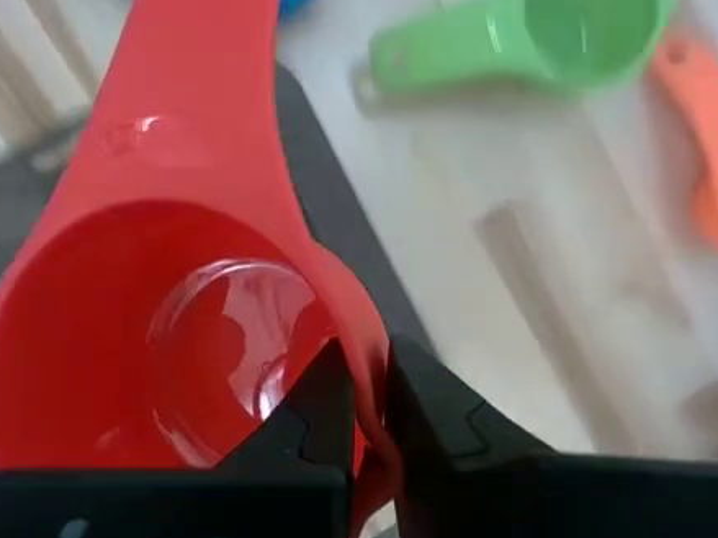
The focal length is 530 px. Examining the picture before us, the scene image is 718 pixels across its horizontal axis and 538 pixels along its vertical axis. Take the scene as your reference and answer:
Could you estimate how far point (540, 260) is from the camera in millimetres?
294

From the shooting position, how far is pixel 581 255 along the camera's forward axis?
29.9 cm

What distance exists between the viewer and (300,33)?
10.18 inches

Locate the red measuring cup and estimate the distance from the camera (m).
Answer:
(156, 342), 0.134 m

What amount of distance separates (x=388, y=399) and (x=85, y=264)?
7.0 centimetres

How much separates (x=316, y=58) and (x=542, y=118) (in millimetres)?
123

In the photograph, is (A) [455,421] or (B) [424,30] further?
(B) [424,30]

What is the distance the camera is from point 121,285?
11.9 cm

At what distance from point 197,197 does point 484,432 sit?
63 millimetres

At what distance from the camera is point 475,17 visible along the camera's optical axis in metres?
0.24

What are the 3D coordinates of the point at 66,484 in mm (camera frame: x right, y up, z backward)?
(-19, -14, -32)

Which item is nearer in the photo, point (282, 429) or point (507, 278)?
point (282, 429)

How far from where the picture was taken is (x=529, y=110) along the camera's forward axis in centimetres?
28.7

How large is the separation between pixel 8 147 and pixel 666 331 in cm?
35.8

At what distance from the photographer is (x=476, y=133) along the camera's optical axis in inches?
11.09

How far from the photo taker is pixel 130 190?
0.10m

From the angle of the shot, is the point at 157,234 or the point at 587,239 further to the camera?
the point at 587,239

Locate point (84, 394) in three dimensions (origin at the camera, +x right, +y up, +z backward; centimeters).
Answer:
(-6.4, -3.0, -11.8)
